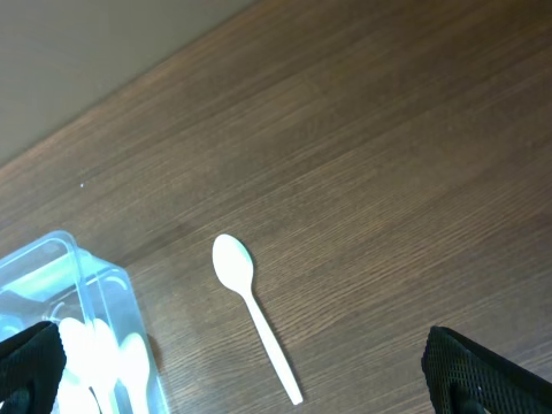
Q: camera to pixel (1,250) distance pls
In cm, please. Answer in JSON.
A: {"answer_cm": 43.2}
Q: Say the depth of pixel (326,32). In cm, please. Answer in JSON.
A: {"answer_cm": 44.7}
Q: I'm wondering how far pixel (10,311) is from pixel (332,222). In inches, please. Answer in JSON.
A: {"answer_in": 13.3}
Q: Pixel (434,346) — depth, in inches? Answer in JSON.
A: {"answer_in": 3.7}
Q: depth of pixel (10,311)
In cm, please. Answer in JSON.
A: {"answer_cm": 35.6}
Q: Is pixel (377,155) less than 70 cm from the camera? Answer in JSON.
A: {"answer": true}
